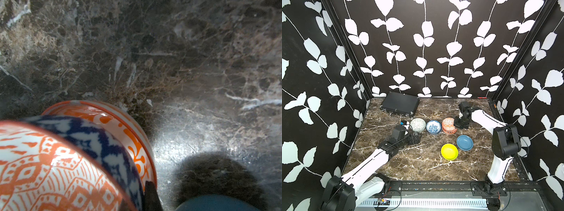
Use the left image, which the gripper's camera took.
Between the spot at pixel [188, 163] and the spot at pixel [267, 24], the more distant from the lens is the spot at pixel [188, 163].
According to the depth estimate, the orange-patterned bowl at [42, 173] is 0.112 m from the camera.
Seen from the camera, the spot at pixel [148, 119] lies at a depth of 0.148 m.
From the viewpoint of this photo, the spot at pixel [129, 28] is 0.128 m away.
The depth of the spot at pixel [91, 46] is 0.142 m.
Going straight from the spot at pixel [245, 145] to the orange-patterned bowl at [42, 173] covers 0.186 m.
